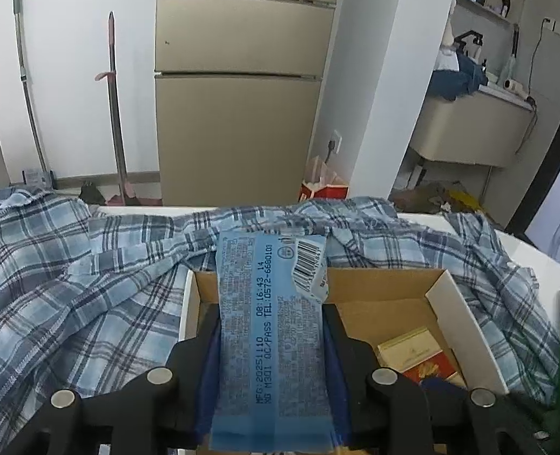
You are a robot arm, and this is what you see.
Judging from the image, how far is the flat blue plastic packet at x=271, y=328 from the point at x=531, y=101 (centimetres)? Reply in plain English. It's about 193.7 centimetres.
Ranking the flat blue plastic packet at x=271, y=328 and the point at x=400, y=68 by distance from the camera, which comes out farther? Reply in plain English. The point at x=400, y=68 lies farther out.
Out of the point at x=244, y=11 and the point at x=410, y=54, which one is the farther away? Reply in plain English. the point at x=410, y=54
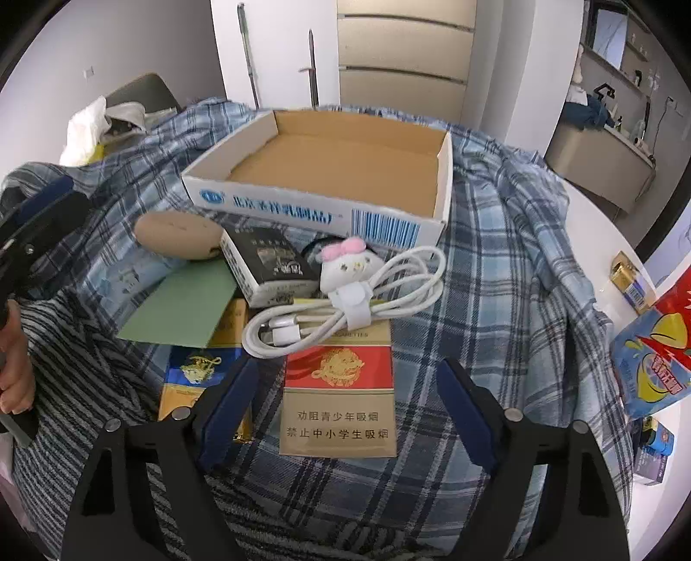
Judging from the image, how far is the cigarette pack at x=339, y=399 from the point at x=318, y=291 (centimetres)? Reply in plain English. It's about 7.8 centimetres.
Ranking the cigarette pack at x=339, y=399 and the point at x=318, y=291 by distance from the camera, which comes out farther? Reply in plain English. The point at x=318, y=291 lies farther out.
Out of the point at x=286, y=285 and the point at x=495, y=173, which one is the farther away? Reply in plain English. the point at x=495, y=173
